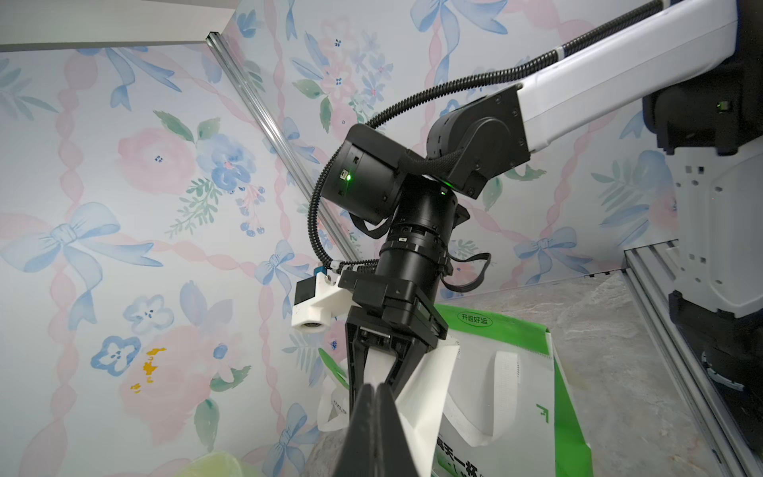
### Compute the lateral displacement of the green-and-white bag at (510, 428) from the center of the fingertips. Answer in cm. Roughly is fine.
16 cm to the right

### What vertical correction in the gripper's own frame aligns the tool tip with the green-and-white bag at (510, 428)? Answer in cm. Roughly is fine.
24 cm down

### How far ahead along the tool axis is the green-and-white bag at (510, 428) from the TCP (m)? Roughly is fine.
0.13 m

